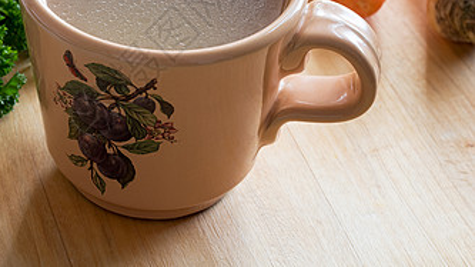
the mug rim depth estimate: 33 centimetres
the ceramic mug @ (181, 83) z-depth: 34 centimetres
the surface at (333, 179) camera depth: 41 centimetres
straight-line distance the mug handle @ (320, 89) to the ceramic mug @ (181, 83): 6 centimetres
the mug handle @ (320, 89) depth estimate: 38 centimetres
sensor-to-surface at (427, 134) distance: 43 centimetres
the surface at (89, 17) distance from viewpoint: 36 centimetres
